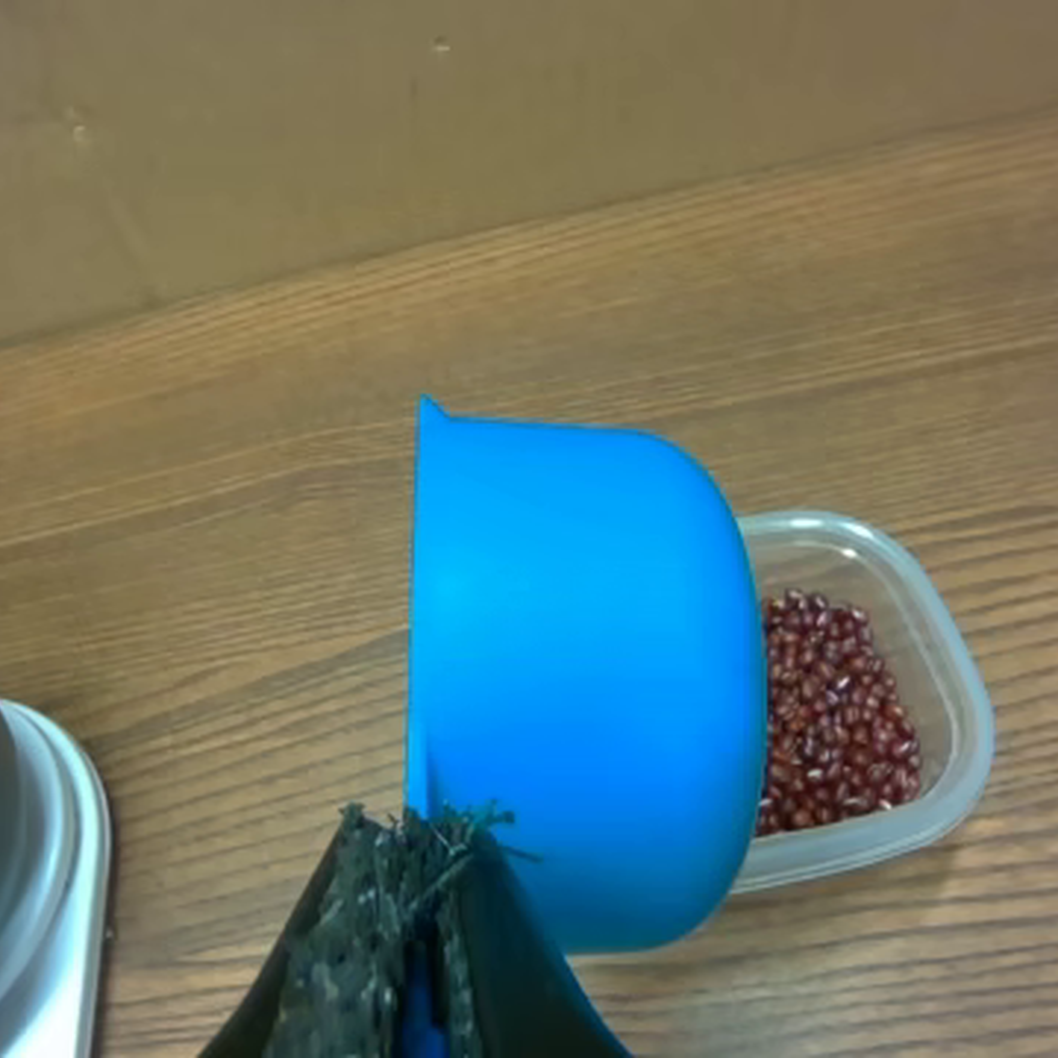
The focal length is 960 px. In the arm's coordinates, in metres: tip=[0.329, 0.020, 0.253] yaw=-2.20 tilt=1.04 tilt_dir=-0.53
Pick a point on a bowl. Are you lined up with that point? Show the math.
Bowl: pixel (818, 553)
Going straight down, the gripper lands: below the image
Gap right in the image ≈ 0.099 m
Gap up in the image ≈ 0.155 m
Image right, in the arm's axes = (cos(yaw), sin(yaw)) = (cos(-2.20), sin(-2.20)) = (-0.589, -0.808)
Image up, in the arm's axes = (-sin(yaw), cos(yaw)) = (0.808, -0.589)
Move = gap right × image right + gap up × image up = 0.099 × (-0.589, -0.808) + 0.155 × (0.808, -0.589) = (0.067, -0.171) m
Goal = tip + move = (0.329, 0.020) + (0.067, -0.171) = (0.396, -0.151) m
Length of the move = √(0.067² + (-0.171)²) = 0.184 m
Lined up (within 0.02 m)? 0.184 ≥ 0.02, so no
